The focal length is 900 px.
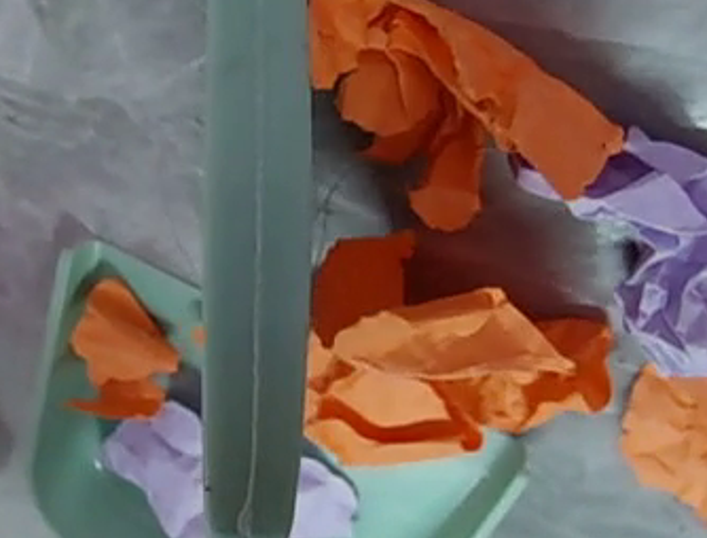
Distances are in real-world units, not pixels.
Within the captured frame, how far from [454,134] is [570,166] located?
0.027 meters

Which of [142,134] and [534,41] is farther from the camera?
[142,134]

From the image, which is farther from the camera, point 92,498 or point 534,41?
point 92,498

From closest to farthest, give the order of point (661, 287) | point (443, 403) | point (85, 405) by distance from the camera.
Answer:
point (661, 287)
point (443, 403)
point (85, 405)

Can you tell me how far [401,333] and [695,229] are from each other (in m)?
0.067

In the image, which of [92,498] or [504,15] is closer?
[504,15]

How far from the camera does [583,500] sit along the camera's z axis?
25.1 cm

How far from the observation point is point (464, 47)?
0.160m

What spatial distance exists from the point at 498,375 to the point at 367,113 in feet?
0.215

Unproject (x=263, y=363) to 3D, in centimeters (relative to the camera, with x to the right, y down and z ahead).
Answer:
(-0.8, 0.8, 7.8)

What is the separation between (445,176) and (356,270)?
0.033 meters

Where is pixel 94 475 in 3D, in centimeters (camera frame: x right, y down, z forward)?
(-9.4, 7.8, 31.8)

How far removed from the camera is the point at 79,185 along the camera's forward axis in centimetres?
23.7

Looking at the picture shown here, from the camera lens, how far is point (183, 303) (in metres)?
0.255

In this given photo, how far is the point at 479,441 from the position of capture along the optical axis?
0.217 metres

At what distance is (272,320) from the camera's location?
0.078 m

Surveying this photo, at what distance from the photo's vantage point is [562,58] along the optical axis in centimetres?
16.5

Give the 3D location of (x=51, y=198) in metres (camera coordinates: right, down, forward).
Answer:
(-0.086, -0.020, 0.246)

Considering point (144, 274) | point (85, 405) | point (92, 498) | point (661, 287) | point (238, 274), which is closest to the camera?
point (238, 274)

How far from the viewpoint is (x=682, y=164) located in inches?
6.62

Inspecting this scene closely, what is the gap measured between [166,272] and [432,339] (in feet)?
0.295

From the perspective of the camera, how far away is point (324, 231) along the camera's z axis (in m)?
0.216

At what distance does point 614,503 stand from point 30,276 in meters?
0.195
